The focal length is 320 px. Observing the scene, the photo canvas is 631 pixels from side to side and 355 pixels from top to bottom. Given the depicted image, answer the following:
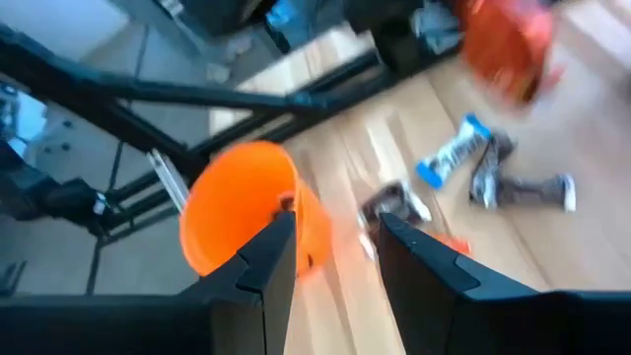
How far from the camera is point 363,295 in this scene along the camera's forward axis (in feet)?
1.118

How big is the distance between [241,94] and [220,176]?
0.119 meters

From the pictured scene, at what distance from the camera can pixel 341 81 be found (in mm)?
481

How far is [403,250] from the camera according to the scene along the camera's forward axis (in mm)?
80

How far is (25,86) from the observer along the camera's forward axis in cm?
34.4

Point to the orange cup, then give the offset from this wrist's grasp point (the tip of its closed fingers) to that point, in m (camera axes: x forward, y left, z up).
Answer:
(251,205), offset (0.300, 0.089, -0.020)

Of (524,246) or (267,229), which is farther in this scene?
(524,246)

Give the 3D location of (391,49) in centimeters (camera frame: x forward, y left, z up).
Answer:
(40.2, -9.8, 15.8)

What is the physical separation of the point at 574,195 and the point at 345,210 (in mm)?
226

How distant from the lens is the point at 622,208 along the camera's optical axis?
0.888ft

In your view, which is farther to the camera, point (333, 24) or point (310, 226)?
point (333, 24)

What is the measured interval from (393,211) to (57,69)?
0.392 m

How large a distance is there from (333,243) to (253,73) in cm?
183.0

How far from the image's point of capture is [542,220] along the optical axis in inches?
11.58

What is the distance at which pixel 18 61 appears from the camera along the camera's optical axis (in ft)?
1.061

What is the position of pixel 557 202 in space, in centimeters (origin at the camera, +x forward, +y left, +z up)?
(29.0, -22.3, -2.5)

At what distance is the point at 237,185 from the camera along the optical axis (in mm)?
387

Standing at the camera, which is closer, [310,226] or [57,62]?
[310,226]
